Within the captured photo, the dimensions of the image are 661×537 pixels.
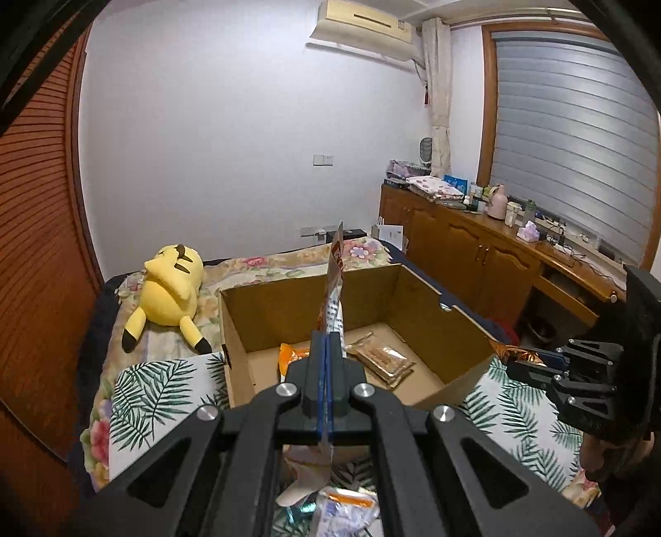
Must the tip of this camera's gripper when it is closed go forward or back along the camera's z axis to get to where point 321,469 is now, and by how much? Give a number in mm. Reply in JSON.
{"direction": "back", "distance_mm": 33}

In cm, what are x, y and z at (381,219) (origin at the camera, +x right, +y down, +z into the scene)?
(49.7, -52.6, 232.0)

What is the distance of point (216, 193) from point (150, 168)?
0.56 m

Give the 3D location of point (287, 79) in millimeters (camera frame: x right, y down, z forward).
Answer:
(-305, -1440, 1451)

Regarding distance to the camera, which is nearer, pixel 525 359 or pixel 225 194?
pixel 525 359

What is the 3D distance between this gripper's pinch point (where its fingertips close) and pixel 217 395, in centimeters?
27.8

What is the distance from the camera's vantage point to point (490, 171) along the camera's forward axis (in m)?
1.58

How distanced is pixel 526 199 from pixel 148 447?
2.16 meters

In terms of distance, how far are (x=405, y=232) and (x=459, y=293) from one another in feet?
2.32

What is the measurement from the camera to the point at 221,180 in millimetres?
1654

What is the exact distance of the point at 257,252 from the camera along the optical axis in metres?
2.06

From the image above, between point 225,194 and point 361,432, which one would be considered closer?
point 361,432

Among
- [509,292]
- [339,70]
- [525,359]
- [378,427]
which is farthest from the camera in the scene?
[339,70]

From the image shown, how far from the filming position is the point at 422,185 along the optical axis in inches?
67.62

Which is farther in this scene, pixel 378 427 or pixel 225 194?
pixel 225 194

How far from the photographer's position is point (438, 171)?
1836 millimetres

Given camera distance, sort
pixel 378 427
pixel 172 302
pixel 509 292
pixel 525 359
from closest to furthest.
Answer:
pixel 378 427
pixel 525 359
pixel 172 302
pixel 509 292

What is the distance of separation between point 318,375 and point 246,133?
1.90 metres

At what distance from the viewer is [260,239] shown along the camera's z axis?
202.0 cm

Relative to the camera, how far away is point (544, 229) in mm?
1208

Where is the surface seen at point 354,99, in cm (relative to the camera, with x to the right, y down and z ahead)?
(21.0, -143.5, 171.5)

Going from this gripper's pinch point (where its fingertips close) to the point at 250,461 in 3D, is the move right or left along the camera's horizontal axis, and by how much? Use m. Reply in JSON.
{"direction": "left", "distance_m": 0.019}

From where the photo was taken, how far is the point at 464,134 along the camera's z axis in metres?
1.63

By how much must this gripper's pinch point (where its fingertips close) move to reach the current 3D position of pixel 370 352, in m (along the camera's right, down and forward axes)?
(0.067, 0.090, 0.262)

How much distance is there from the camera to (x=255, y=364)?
37.2 centimetres

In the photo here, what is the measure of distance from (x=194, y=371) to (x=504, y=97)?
2.34 m

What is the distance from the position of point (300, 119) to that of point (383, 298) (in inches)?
68.58
